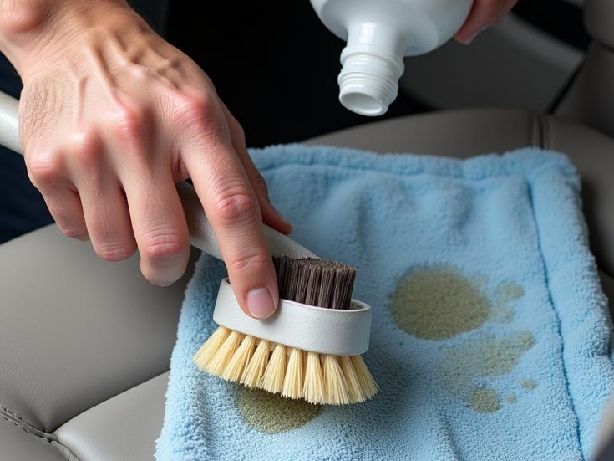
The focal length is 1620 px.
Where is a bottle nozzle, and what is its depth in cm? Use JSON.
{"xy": [368, 82], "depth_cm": 83.5}
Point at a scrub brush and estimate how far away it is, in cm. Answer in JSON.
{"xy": [241, 340], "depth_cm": 80.8}
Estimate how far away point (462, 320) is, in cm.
88.6
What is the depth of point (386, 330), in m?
0.876
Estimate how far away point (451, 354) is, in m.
0.861
